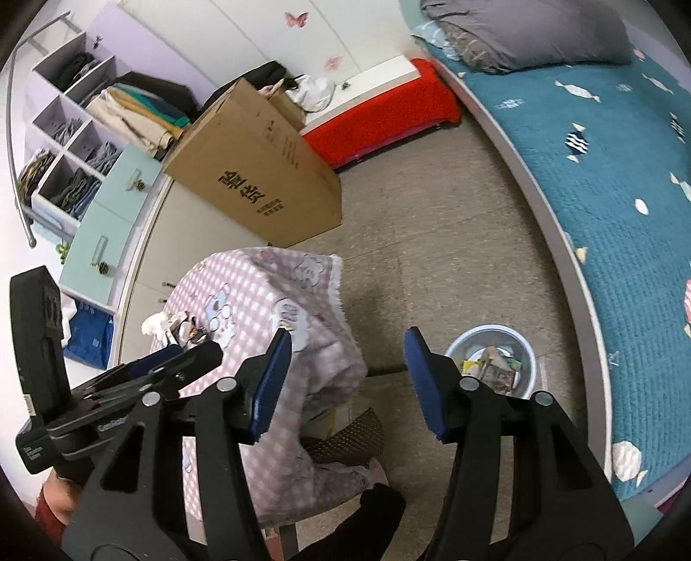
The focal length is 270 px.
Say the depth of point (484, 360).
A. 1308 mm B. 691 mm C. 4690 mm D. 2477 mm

B.

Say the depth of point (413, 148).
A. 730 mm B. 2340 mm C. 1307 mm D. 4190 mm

C.

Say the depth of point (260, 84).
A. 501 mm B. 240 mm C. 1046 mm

C.

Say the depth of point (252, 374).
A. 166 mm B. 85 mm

B.

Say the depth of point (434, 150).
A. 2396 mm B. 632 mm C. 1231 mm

C.

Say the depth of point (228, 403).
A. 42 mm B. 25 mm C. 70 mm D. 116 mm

C.

